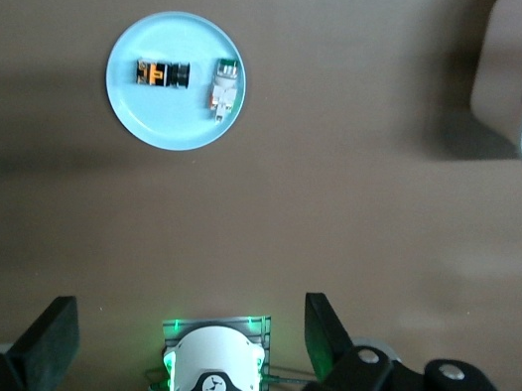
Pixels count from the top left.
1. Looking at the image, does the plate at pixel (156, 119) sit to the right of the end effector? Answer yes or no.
no
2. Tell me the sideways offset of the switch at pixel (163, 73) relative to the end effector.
left 61 millimetres
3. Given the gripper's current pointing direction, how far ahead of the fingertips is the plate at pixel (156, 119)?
around 388 millimetres
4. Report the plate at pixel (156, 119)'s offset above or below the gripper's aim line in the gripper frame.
up 81 millimetres
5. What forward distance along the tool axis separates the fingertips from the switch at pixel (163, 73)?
around 339 millimetres
